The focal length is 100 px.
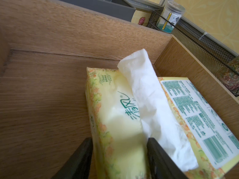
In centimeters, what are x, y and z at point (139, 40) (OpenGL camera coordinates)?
(4.2, 9.8, -21.3)

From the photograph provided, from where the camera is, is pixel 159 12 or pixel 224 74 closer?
pixel 224 74

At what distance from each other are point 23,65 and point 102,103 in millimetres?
144

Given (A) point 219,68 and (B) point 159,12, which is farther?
(B) point 159,12

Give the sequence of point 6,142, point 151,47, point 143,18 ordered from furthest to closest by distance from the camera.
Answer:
1. point 143,18
2. point 151,47
3. point 6,142

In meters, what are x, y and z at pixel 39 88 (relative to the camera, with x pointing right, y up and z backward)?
(-0.111, 0.002, -0.136)

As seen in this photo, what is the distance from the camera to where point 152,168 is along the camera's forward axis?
3.29 inches

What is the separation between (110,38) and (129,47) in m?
0.048

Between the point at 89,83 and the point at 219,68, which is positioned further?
the point at 219,68

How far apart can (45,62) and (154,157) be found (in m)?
0.195

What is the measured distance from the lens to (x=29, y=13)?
0.129 m

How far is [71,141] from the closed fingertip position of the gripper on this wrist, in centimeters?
5.8

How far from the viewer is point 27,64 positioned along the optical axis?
0.149 meters

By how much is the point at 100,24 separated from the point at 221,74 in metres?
0.418

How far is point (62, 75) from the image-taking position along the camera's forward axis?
16.1cm

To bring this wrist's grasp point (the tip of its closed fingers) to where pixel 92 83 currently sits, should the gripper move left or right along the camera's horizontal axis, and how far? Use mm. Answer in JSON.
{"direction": "left", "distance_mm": 28}

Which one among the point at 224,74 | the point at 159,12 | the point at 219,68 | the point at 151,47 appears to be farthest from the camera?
the point at 159,12

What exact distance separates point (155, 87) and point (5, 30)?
0.209m

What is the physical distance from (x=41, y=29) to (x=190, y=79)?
0.272 metres

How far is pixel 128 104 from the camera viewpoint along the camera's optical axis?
9.8 centimetres

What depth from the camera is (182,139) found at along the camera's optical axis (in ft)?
0.312

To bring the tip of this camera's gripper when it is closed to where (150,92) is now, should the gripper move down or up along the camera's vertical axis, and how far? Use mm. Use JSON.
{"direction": "up", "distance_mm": 46}

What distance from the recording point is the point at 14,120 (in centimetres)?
10.8

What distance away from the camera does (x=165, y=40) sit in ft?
0.769

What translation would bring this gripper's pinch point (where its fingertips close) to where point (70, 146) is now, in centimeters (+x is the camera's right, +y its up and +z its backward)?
(-5.4, -1.2, -1.7)

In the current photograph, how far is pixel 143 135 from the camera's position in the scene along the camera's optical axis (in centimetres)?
8.8

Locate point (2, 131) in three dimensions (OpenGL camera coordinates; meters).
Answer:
(-0.118, -0.040, -0.100)
